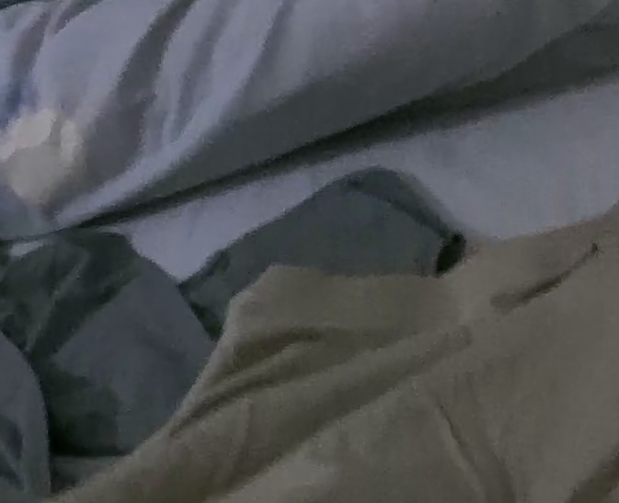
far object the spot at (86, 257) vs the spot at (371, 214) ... The spot at (86, 257).
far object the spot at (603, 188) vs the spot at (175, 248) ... The spot at (175, 248).
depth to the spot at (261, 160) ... 48.3 centimeters.
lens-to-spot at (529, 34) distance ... 43.3 centimeters.
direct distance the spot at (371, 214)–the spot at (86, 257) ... 19.4 centimeters.
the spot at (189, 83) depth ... 45.8 centimeters.
